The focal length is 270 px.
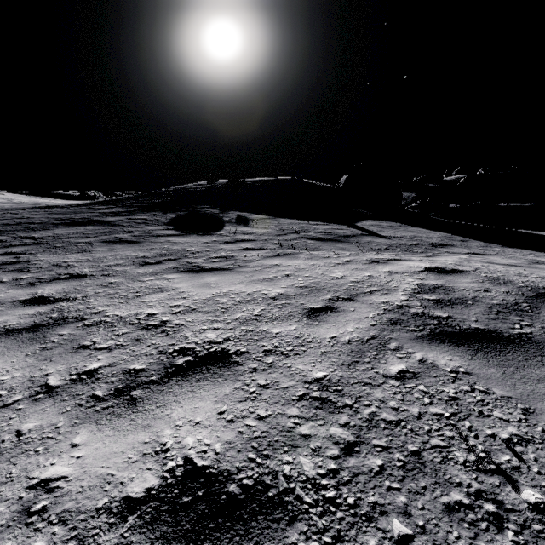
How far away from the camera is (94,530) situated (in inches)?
42.1

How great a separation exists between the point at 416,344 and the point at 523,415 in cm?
76

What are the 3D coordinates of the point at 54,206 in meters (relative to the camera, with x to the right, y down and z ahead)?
(-12.96, -3.93, 16.23)

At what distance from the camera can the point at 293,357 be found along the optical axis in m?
2.11

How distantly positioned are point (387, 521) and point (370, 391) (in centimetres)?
72

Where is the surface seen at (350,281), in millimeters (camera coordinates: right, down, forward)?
(1080, 124, 3777)

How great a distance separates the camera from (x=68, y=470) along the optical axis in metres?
1.32

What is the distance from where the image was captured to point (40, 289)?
4273mm

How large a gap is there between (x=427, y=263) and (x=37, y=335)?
5315 mm

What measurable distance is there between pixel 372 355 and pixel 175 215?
11.5 metres

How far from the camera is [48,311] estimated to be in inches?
137

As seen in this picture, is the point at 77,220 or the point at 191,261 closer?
the point at 191,261

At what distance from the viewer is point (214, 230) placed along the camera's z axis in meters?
9.22

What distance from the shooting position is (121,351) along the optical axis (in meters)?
2.38

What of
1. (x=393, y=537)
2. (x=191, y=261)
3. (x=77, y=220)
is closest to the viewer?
(x=393, y=537)

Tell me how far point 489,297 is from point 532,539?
265 centimetres

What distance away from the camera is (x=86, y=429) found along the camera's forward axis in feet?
5.11

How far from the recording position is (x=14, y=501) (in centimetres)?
120

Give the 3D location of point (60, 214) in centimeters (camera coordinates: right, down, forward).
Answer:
(-986, -272, 1270)

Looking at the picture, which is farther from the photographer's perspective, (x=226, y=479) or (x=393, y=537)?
(x=226, y=479)

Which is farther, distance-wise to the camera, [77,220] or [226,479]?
[77,220]

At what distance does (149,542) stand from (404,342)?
79.9 inches

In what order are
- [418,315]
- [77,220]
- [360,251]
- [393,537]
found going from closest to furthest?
[393,537], [418,315], [360,251], [77,220]
